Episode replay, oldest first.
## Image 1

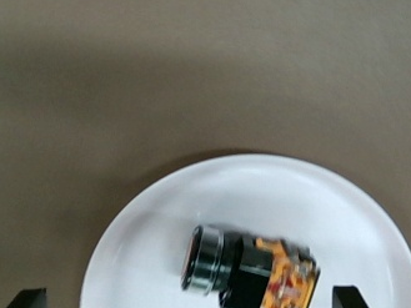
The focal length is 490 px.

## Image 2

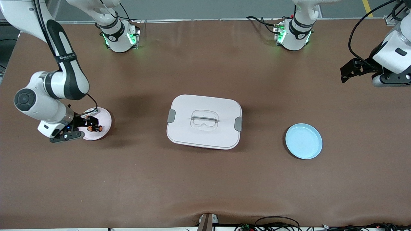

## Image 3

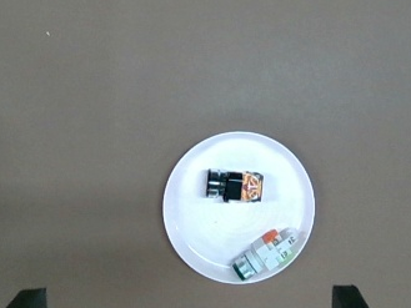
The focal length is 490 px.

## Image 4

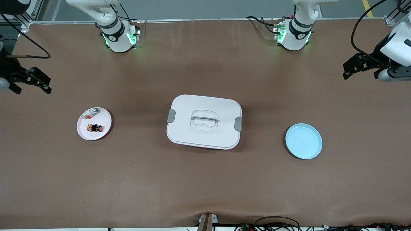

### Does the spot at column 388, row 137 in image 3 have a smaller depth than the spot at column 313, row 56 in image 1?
No

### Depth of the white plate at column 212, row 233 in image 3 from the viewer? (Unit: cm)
About 60.1 centimetres

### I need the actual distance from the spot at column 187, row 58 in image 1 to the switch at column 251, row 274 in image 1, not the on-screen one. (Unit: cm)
About 11.6 centimetres

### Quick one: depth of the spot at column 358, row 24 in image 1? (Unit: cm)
About 24.8 centimetres

